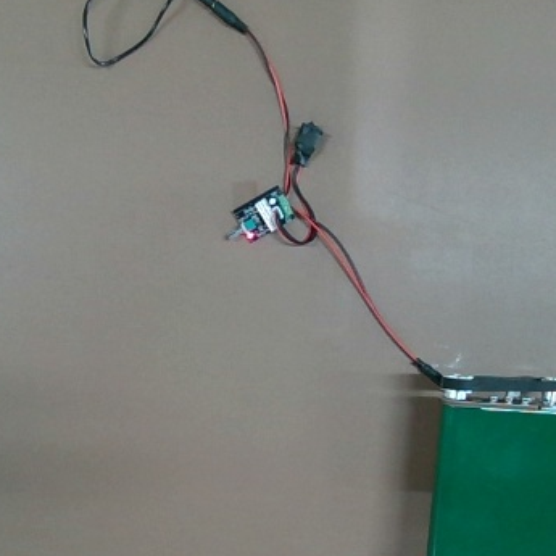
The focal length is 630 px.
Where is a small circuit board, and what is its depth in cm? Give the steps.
Position in the image: (260, 218)
Edge pixels: (228, 234), (287, 202)
Size in the image = sqrt((287 - 228)^2 + (234 - 202)^2) = 67 px
Physical size ≈ 6.4 cm
Distance = focal length * physical size / size in the image = 630 * 6.4 / 67 = 60.2 cm
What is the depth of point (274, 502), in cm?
62.4
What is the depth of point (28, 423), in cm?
61.7
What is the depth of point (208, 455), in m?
0.619
